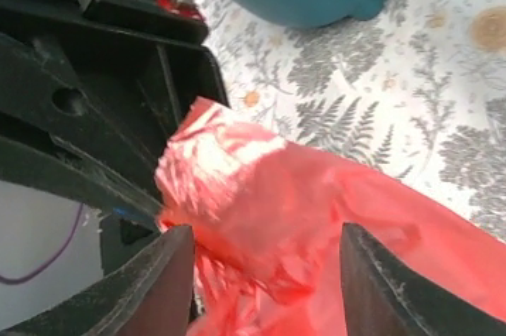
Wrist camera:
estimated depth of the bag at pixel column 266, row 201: 16.2 cm
